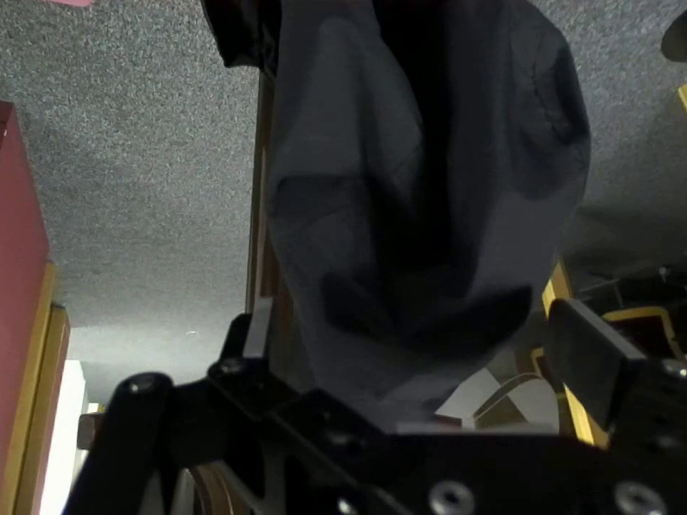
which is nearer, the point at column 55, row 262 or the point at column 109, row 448 the point at column 109, row 448
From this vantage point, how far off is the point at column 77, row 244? approximately 10.2 ft
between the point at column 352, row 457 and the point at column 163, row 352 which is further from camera the point at column 163, row 352
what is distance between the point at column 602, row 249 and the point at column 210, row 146 approximately 9.9 ft
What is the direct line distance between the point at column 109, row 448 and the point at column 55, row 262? approximately 12.2 ft
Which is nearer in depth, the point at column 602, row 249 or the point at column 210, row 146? the point at column 210, row 146
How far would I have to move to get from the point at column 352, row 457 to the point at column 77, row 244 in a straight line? approximately 11.3 ft
